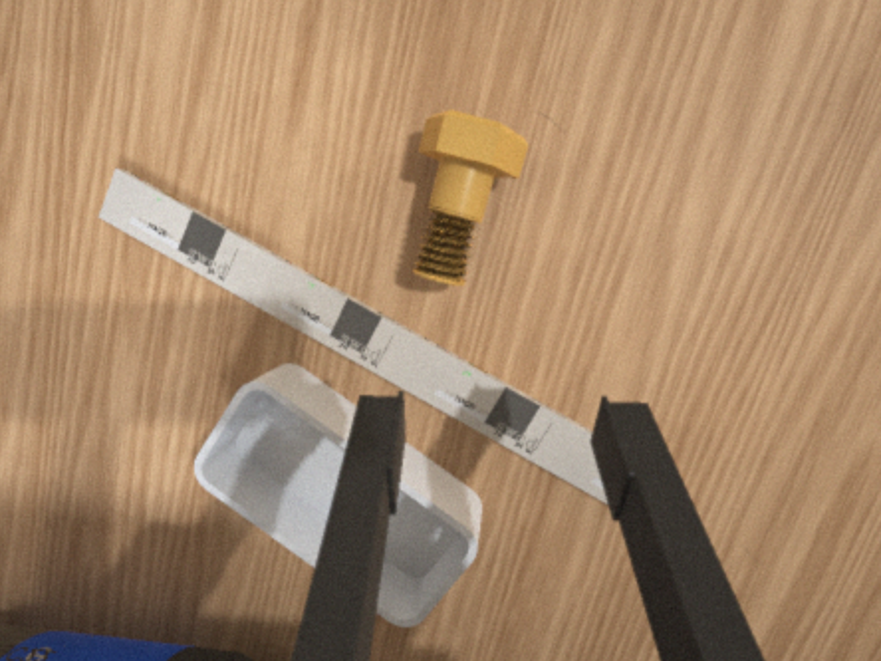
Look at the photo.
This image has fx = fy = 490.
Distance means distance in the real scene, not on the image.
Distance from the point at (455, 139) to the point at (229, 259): 84mm
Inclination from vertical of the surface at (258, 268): 90°
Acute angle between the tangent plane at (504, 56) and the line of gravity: 90°
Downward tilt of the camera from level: 76°
